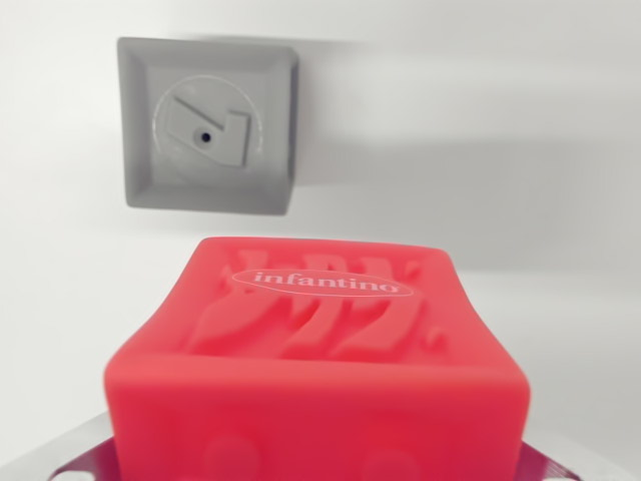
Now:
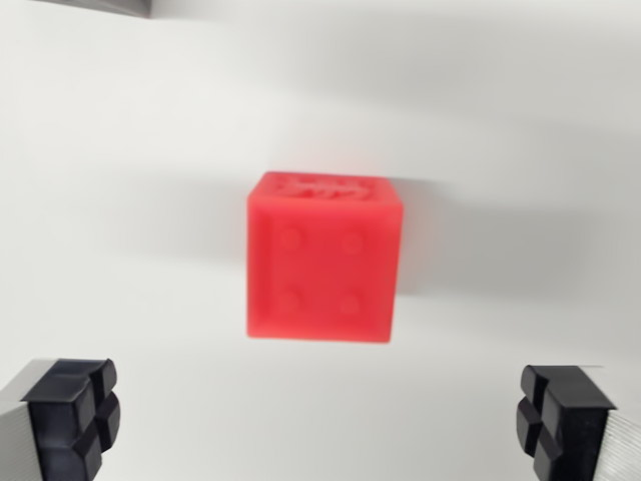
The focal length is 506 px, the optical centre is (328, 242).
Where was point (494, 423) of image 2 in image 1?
out of view
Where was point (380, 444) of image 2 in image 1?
out of view
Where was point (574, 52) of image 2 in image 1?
out of view
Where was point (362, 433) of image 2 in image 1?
out of view
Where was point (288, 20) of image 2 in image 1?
[418, 174]
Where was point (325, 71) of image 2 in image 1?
[453, 213]
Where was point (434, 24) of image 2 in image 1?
[553, 163]
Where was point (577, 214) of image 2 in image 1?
out of view
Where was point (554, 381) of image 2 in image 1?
on the gripper
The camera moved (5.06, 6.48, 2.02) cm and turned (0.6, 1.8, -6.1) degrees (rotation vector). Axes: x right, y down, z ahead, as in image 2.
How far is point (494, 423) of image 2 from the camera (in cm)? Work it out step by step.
Same point in image 1: out of view, so can't triangulate
Depth ≈ 25.6 cm
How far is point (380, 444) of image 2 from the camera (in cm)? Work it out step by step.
Same point in image 1: out of view, so can't triangulate
Depth ≈ 26.0 cm
